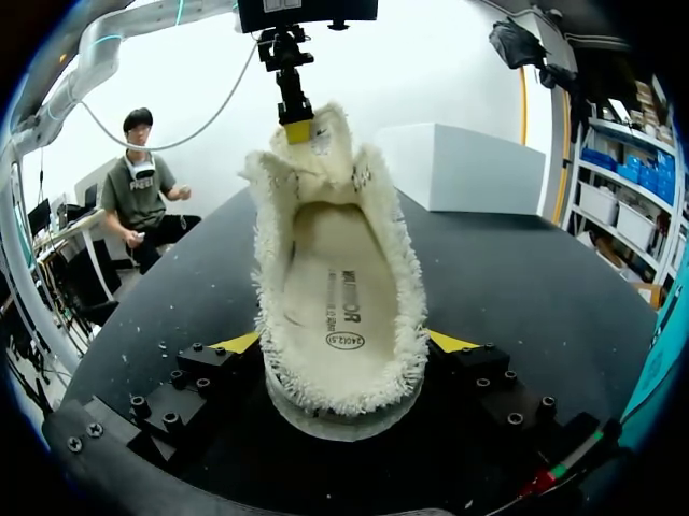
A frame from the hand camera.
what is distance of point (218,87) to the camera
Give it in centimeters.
101.7 centimeters

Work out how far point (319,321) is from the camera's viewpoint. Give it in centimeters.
10.7 centimeters

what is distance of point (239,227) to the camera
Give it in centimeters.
29.6 centimeters

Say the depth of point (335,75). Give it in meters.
1.115 meters

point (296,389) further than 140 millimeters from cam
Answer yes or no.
no

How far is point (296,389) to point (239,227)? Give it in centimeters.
27.8 centimeters

